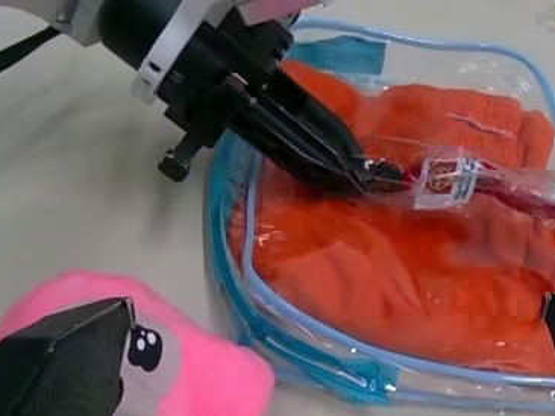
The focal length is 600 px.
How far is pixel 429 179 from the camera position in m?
0.284

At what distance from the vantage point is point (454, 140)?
1.068 ft

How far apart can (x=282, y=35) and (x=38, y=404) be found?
228 millimetres

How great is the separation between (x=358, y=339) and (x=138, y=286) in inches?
3.45

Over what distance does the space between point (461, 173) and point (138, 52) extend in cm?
15.5

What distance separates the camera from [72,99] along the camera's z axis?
0.370m

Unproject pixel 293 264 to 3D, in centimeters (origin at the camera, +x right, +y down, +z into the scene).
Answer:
(0.7, 2.5, 25.6)

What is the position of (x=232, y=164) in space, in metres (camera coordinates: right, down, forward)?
(-0.022, -0.021, 0.302)

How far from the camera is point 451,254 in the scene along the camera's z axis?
0.271 metres

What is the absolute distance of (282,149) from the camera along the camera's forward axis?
27.4cm

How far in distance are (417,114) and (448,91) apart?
0.030m

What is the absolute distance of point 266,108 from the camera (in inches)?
10.50

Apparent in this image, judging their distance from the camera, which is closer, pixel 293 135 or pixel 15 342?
pixel 15 342

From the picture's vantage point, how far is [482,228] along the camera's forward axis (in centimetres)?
28.4

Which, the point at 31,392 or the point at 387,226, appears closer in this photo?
the point at 31,392

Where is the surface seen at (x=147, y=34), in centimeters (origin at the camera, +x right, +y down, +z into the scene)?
(-5.4, -7.2, 25.9)

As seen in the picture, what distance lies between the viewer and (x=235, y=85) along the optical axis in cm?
25.6

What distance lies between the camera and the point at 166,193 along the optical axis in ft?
1.026

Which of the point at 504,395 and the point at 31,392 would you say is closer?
the point at 31,392

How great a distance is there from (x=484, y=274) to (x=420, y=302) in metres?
0.037

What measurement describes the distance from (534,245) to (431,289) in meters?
0.063
